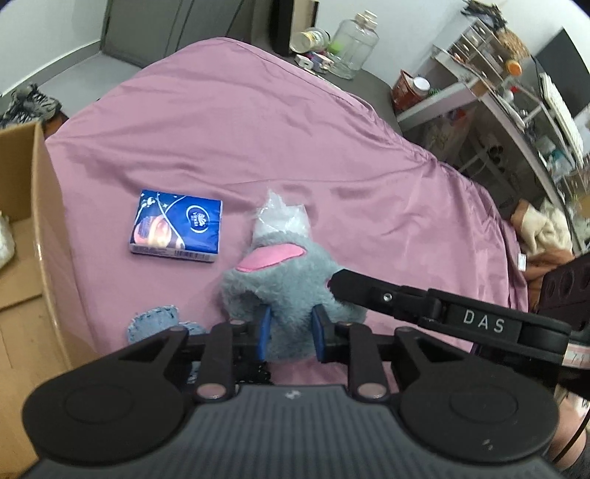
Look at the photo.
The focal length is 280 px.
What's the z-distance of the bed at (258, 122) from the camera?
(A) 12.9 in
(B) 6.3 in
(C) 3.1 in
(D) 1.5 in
(A) 12.9 in

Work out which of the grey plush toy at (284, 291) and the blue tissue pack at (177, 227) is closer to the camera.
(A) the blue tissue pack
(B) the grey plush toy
(B) the grey plush toy

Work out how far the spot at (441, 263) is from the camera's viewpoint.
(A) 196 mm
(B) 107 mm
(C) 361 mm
(C) 361 mm

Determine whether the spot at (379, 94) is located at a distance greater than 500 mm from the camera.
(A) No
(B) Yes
(B) Yes

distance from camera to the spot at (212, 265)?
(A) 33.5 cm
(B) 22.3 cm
(B) 22.3 cm

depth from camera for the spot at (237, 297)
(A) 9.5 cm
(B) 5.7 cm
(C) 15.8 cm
(C) 15.8 cm

